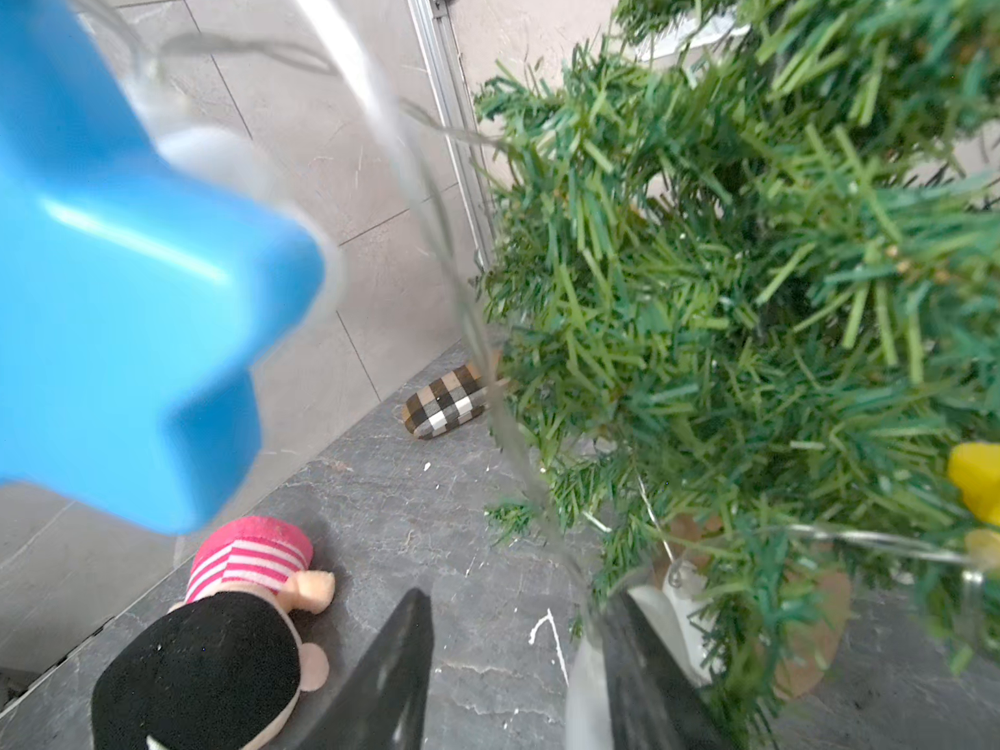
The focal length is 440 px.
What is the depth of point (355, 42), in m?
0.52
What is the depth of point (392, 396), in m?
0.58
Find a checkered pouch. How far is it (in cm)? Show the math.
Position in the image: (448, 401)
Edges: (432, 381), (456, 428)
Apparent span = √((456 − 432)² + (428 − 381)²) = 53 px
True span ≈ 6.0 cm
Distance from the camera = focal length × true span / apparent span = 440 × 6.0 / 53 = 49.8 cm
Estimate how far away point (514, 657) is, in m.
0.30
